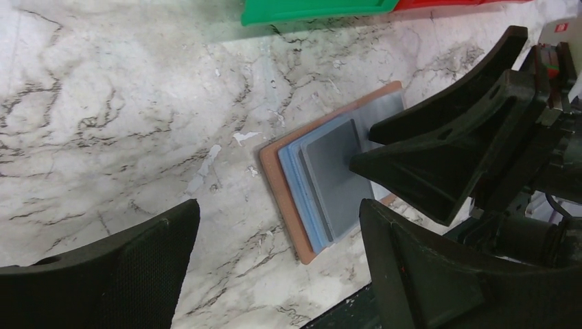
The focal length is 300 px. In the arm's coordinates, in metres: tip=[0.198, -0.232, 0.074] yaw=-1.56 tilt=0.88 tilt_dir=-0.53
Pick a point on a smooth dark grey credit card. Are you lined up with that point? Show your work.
Smooth dark grey credit card: at (335, 179)
Spot straight below the gripper: (230, 182)
Error right in the image ≈ 0.083 m
Error up in the image ≈ -0.004 m
Image right, in the arm's axes = (cos(yaw), sin(yaw)) = (cos(-1.56), sin(-1.56)) = (0.011, -1.000)
Image up, in the arm's axes = (-sin(yaw), cos(yaw)) = (1.000, 0.011)
Move = error right × image right + error up × image up = 0.083 × (0.011, -1.000) + (-0.004) × (1.000, 0.011) = (-0.003, -0.083) m
Goal = tip + move = (0.198, -0.232) + (-0.003, -0.083) = (0.195, -0.315) m
Distance to move = √((-0.003)² + (-0.083)²) = 0.083 m
Lined up (within 0.02 m)? 0.083 ≥ 0.02, so no
